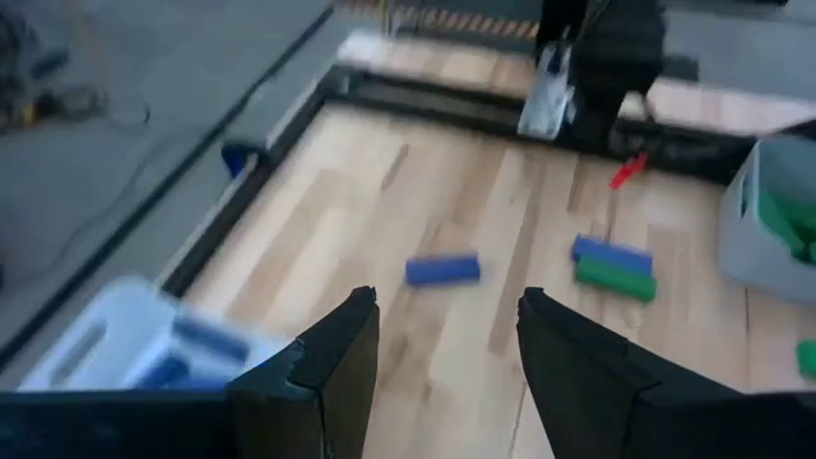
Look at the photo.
1. To be centred horizontally in the shot, must the green block at (x=602, y=274) move to the right or to the left?
left
2. Would reaching the grey bin at (x=757, y=262) require the gripper fingertips to move farther than 29 cm in a straight line? Answer yes or no.
yes
3. If the fingertips moved straight toward the blue block at (x=625, y=256) and could travel 30 cm, would they fall short of it? Answer yes or no.
yes
4. Would the fingertips overshoot the level of the green block at (x=602, y=274) were the gripper moved 60 cm forward along its axis? Answer yes or no.
yes
